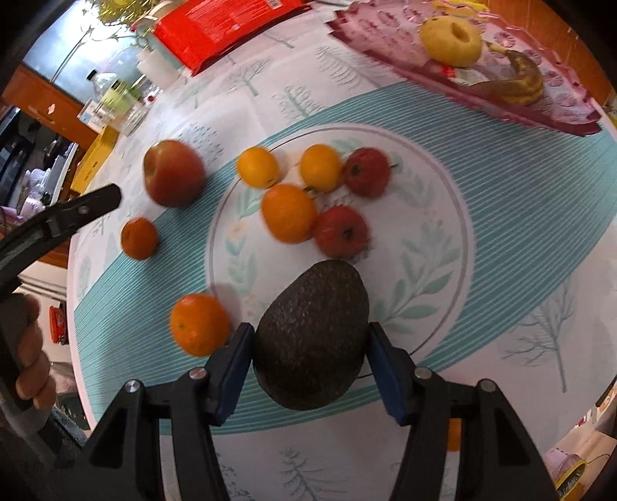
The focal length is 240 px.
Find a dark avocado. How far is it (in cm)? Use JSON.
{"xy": [311, 338], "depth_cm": 9.7}
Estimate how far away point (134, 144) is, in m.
0.311
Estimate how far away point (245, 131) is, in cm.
20.8
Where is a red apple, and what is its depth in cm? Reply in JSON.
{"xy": [174, 171], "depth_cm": 16.3}
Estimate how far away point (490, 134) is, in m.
0.133
